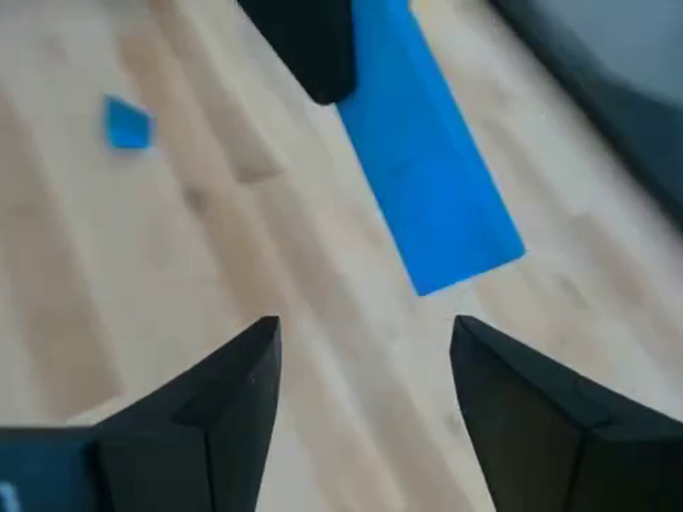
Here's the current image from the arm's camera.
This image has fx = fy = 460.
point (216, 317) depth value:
0.326 m
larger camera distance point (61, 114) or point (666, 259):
point (666, 259)
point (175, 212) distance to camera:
0.354 m
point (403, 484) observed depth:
0.309 m
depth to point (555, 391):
0.070 m
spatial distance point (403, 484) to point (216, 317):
0.170 m
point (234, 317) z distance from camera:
0.329 m
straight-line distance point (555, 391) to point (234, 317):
0.282 m
